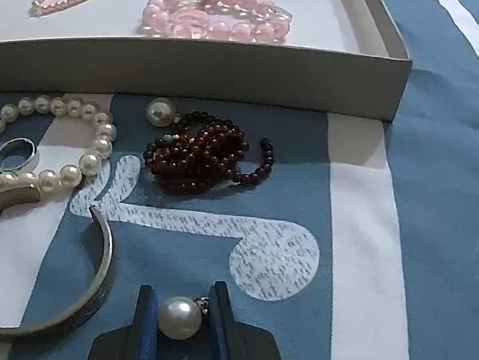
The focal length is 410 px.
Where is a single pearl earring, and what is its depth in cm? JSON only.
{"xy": [180, 319], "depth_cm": 11.7}
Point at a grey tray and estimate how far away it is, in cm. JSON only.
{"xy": [132, 74], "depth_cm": 18.5}
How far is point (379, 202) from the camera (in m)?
0.15
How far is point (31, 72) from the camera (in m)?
0.19
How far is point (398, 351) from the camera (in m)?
0.11
